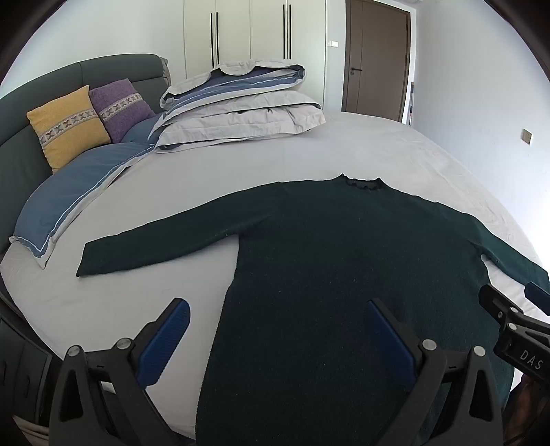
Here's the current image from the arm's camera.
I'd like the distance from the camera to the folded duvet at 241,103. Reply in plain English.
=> Depth: 726 mm.
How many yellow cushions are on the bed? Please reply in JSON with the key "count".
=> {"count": 1}
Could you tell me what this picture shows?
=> A dark long-sleeved top is spread out on a bed with a white sheet, with cushions and folded bedding behind it and robotic grippers in the foreground.
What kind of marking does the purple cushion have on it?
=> It has a pale decorative patterned band running across it.
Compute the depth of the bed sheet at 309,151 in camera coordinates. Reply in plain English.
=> Roughly 671 mm.
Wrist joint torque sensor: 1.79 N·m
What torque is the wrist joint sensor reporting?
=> The wrist joint sensor reports a torque of 1.79 N·m.
